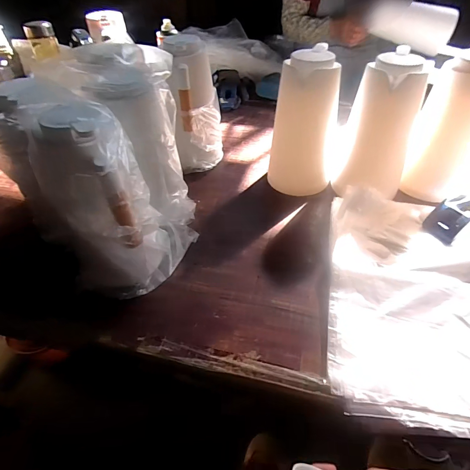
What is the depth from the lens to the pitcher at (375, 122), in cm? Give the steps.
Edges: (404, 45), (362, 187)
Real size across the line of sight ≈ 26.0 cm
Apparent size = sqrt((404 - 362)^2 + (187 - 45)^2) = 148 px
Focal length ≈ 330 px
Distance from the camera = focal length * real size / apparent size = 330 * 26.0 / 148 = 58.0 cm
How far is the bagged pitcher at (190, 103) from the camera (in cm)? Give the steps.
Edges: (183, 33), (205, 171)
Real size across the line of sight ≈ 29.0 cm
Apparent size = sqrt((205 - 183)^2 + (171 - 33)^2) = 140 px
Distance from the camera = focal length * real size / apparent size = 330 * 29.0 / 140 = 68.4 cm
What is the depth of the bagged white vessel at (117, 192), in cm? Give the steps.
Edges: (31, 106), (157, 287)
Real size across the line of sight ≈ 31.0 cm
Apparent size = sqrt((157 - 31)^2 + (287 - 106)^2) = 221 px
Distance from the camera = focal length * real size / apparent size = 330 * 31.0 / 221 = 46.3 cm
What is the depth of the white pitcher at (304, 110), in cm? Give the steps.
Edges: (315, 44), (295, 196)
Real size across the line of sight ≈ 29.2 cm
Apparent size = sqrt((315 - 295)^2 + (196 - 44)^2) = 153 px
Distance from the camera = focal length * real size / apparent size = 330 * 29.2 / 153 = 63.0 cm
